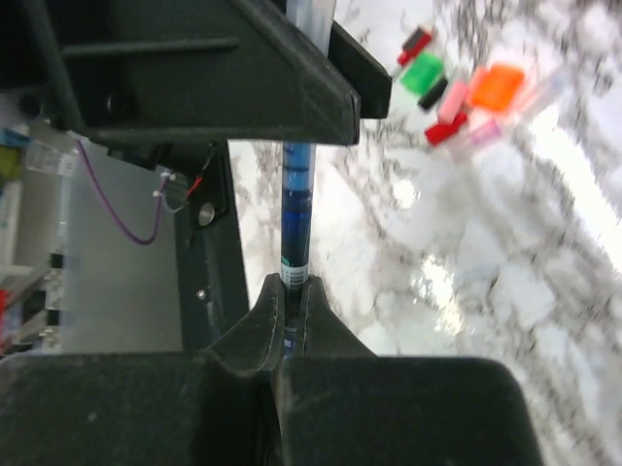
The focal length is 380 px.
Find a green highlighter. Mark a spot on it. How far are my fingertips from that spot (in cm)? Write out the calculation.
Where the fingertips would meet: pixel (298, 285), depth ≈ 14.9 cm
Green highlighter: pixel (424, 72), depth ≈ 31.8 cm
Ahead = object depth - fingertip depth = 31.8 - 14.9 = 16.9 cm
Right of the fingertips ≈ 9.9 cm
Down from the fingertips ≈ -15.6 cm
Distance = sqrt(ahead^2 + right^2 + down^2) = sqrt(16.9^2 + 9.9^2 + (-15.6)^2) = 25.0 cm
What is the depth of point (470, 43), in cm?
31.2
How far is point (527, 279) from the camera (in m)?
0.26
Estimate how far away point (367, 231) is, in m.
0.34
